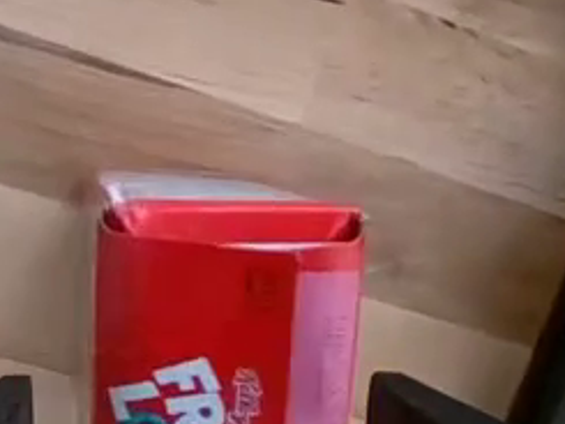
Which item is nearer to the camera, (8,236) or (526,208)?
(8,236)

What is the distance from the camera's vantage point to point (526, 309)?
25.4cm

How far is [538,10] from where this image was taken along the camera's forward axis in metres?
0.242

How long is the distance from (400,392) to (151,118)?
138 millimetres

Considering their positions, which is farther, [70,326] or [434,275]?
[434,275]

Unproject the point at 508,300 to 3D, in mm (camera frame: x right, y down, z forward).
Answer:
(69, 29, 252)

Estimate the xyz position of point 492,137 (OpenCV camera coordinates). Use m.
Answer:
(0.061, -0.022, 0.243)

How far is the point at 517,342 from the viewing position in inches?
10.02

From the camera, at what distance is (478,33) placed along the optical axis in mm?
239

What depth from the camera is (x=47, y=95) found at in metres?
0.209

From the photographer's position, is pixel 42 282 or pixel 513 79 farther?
pixel 513 79

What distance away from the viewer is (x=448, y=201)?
0.795ft

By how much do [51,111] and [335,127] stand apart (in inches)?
3.28

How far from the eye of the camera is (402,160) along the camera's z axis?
23.7 centimetres

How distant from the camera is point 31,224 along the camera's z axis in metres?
0.211

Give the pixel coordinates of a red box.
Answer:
(229,413)

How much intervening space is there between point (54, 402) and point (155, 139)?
0.086 m

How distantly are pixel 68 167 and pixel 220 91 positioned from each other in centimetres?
4.9
